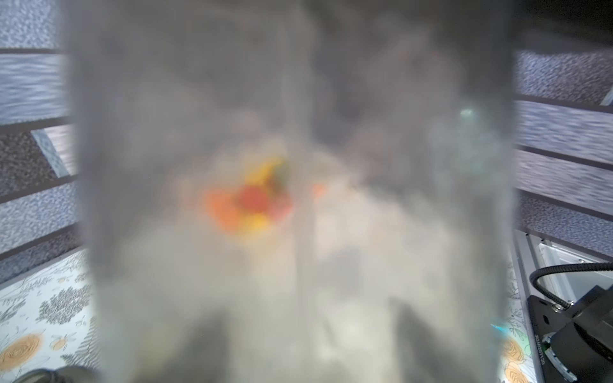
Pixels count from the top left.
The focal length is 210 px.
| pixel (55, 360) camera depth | 269 millimetres |
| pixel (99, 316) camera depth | 252 millimetres |
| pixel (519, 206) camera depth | 514 millimetres |
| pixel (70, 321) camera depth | 304 millimetres |
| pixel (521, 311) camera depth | 362 millimetres |
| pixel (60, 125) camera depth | 368 millimetres |
